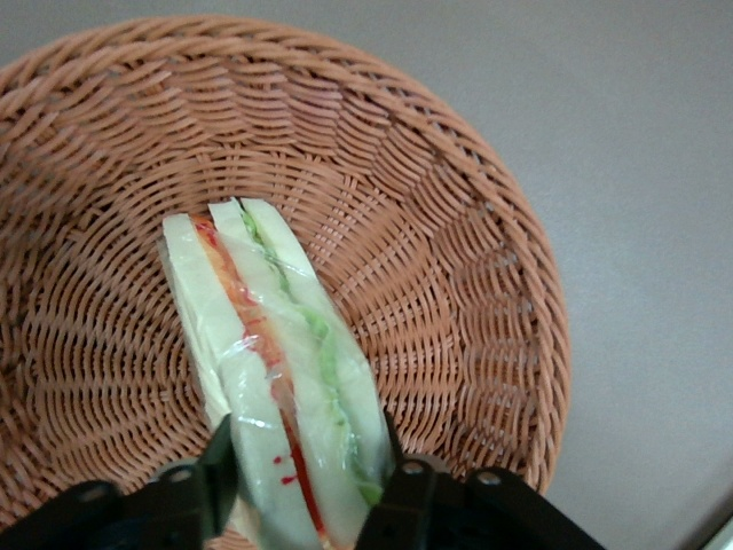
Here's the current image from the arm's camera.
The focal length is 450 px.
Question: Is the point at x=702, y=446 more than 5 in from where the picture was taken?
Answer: Yes

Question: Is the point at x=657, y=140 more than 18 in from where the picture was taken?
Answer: No

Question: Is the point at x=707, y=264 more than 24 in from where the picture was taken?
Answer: No

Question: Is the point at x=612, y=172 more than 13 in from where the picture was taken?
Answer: No

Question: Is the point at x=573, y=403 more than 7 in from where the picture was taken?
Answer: Yes

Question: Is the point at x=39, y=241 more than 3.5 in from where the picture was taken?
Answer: Yes

